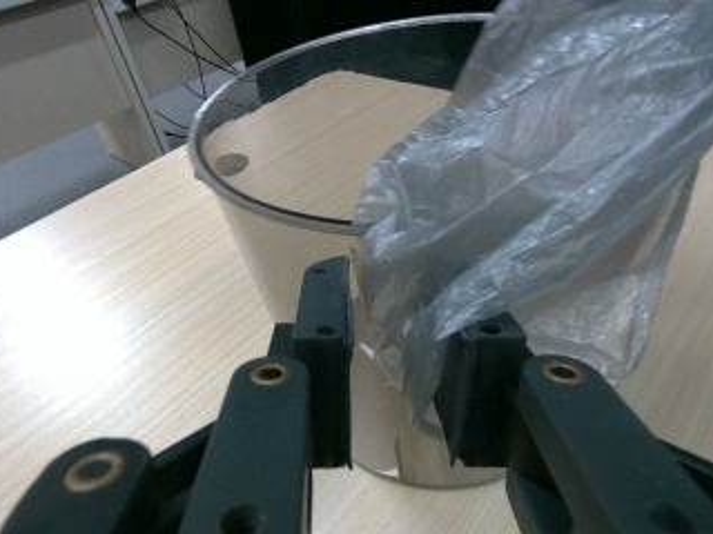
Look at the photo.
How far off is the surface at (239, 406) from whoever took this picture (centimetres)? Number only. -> 6.2
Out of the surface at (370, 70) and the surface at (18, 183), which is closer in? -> surface at (370, 70)
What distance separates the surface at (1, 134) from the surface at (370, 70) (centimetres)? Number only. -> 158.1
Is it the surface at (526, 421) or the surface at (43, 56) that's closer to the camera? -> surface at (526, 421)
